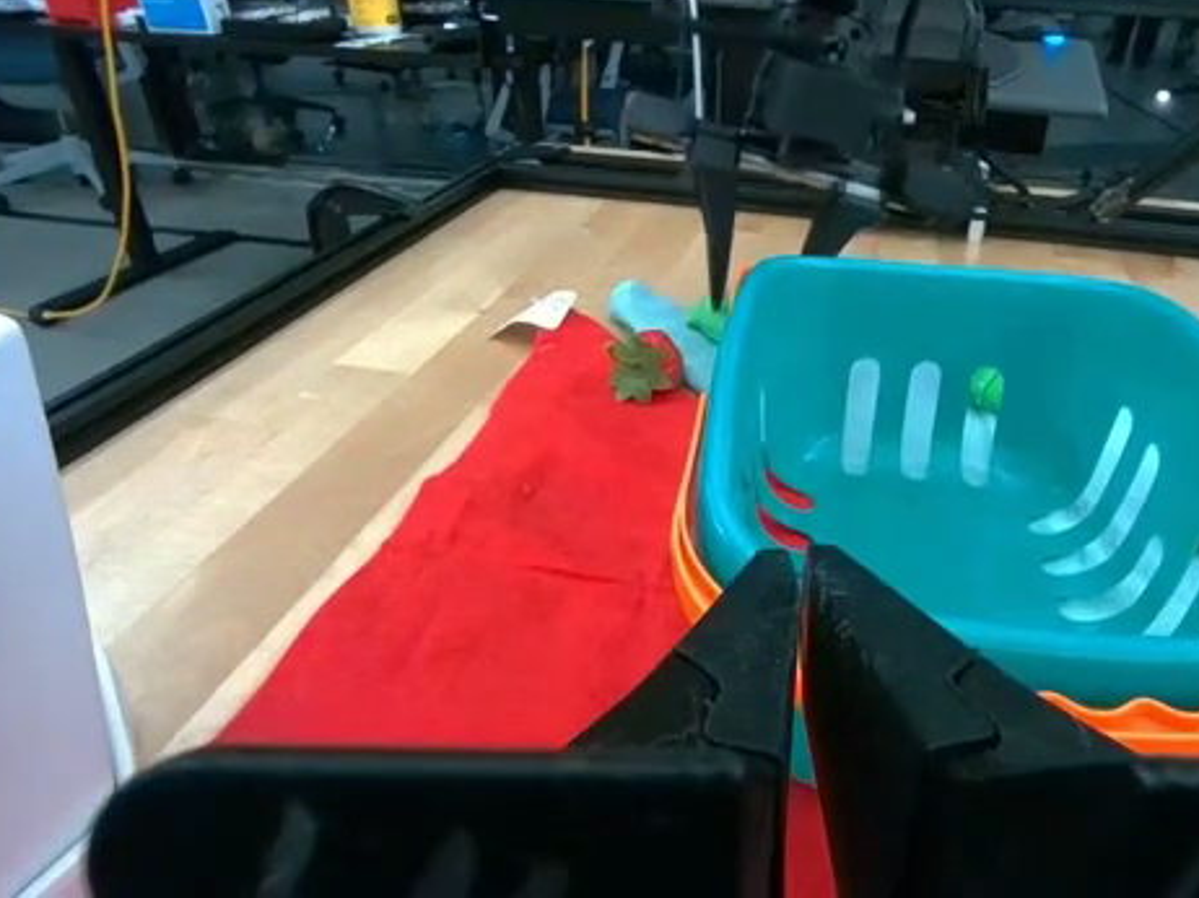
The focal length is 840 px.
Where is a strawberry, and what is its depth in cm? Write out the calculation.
Pixel: (647, 375)
Edge pixels: (614, 368), (682, 363)
Apparent size = √((682 − 614)² + (368 − 363)²) = 68 px
Real size ≈ 3.4 cm
Distance from the camera = focal length × real size ÷ apparent size = 840 × 3.4 ÷ 68 = 42.0 cm
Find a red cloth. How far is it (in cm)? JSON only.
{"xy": [502, 621], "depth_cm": 28.4}
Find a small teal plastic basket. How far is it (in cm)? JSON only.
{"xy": [1109, 522], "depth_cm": 32.0}
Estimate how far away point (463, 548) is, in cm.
31.3
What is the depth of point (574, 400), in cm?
40.9
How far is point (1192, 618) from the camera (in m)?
0.251
